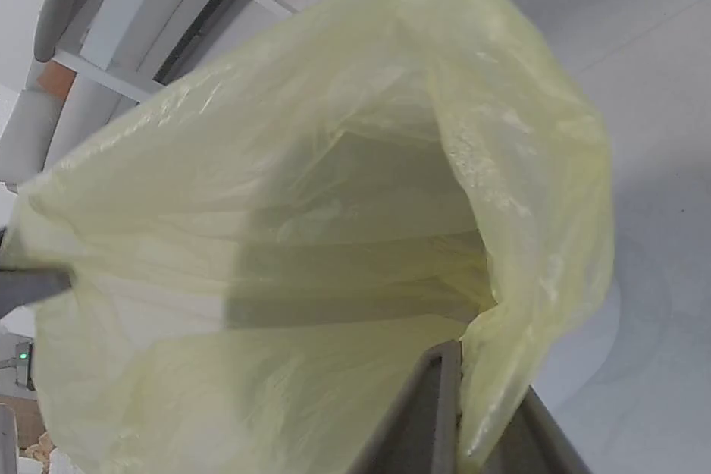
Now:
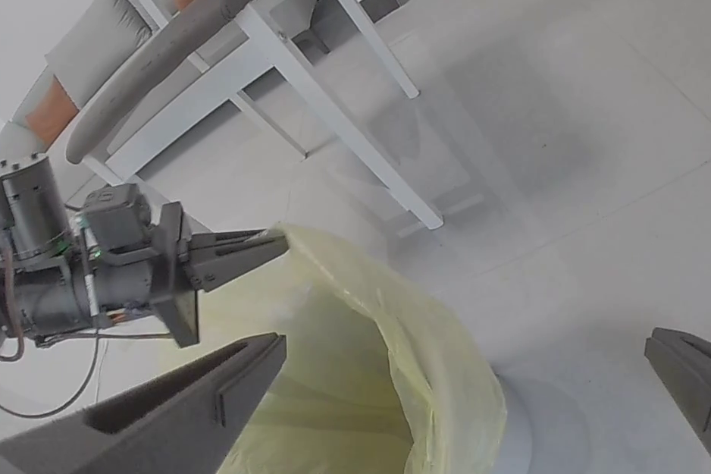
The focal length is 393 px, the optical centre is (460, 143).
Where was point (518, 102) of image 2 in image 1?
out of view
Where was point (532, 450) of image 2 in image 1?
[618, 302]
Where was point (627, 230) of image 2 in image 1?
[704, 29]
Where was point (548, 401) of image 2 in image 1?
[632, 240]
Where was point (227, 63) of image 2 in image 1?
out of view
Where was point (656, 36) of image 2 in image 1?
out of view
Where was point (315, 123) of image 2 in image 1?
out of view
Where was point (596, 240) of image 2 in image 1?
[668, 44]
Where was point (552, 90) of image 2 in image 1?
out of view
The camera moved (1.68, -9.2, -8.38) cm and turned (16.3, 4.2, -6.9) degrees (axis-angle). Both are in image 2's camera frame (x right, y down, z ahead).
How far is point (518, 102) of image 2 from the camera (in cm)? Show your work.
Match in image 1: out of view, so can't triangulate
Depth ≈ 72.1 cm
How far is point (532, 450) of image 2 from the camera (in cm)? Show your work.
Match in image 1: (618, 302)
Lens distortion: too large to triangulate
Depth ≈ 35.4 cm
